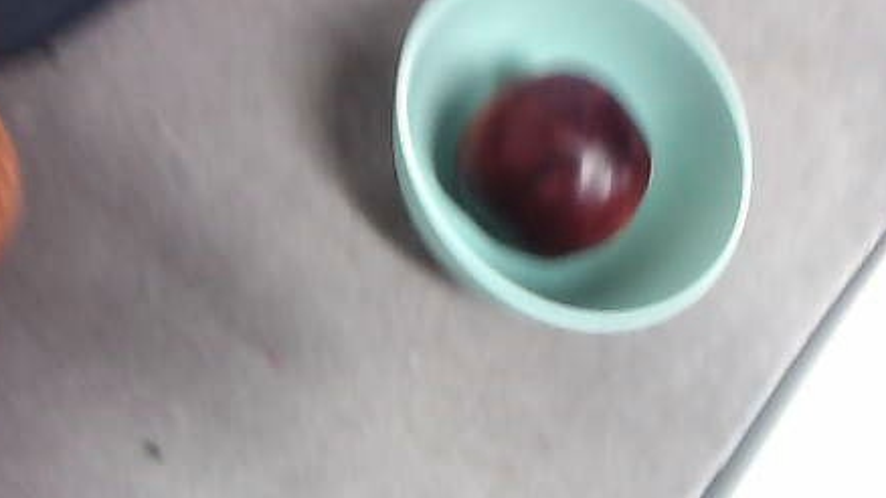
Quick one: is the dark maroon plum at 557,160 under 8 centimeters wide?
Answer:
yes
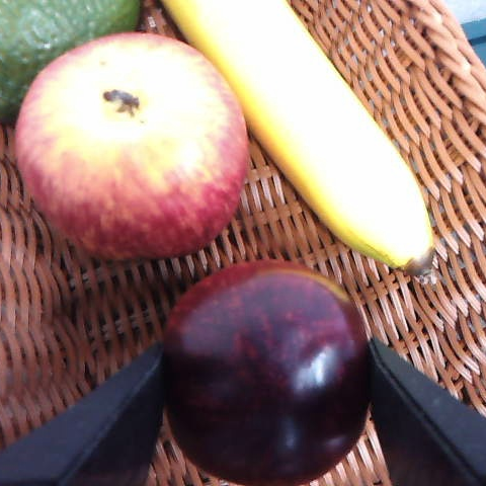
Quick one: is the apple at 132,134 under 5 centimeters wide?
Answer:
no
